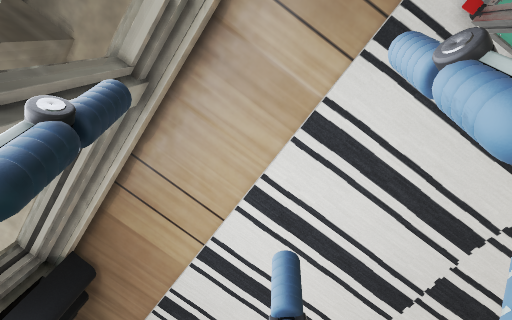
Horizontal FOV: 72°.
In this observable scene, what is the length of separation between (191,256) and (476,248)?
0.889 metres

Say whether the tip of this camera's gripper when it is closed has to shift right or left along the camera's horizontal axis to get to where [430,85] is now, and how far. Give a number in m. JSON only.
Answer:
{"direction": "right", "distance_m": 0.049}

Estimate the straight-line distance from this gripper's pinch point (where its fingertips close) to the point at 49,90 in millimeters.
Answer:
621

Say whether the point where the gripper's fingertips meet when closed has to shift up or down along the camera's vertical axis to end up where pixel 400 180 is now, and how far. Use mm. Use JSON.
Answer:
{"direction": "down", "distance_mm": 63}

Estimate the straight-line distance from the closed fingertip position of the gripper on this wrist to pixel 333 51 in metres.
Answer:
0.818

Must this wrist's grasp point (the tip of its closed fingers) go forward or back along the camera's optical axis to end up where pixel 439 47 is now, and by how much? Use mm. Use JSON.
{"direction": "back", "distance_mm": 61}

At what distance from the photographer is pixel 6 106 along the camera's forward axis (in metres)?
0.564

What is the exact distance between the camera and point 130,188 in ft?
3.845

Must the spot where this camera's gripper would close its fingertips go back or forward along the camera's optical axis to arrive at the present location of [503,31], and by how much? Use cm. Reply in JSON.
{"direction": "forward", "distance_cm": 52.3}

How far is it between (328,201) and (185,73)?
1.835ft

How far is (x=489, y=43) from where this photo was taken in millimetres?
95

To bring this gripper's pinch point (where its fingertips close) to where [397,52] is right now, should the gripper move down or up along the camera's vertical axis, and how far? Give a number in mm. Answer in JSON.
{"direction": "up", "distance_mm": 34}

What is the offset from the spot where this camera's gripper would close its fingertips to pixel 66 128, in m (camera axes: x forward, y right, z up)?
(-0.053, -0.066, 0.005)

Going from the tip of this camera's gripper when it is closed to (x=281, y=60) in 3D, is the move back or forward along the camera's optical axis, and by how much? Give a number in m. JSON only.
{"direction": "forward", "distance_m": 0.776}

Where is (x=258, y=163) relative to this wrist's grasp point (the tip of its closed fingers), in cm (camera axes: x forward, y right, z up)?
(89.1, 0.3, -1.6)

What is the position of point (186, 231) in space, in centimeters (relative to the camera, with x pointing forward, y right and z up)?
(119.1, -23.5, -24.1)

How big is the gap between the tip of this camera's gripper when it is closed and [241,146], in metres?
0.884

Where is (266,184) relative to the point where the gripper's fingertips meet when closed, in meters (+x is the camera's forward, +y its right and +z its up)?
(0.905, 0.027, -0.080)

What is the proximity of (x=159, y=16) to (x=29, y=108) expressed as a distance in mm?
820

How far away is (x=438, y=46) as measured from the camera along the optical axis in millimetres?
106
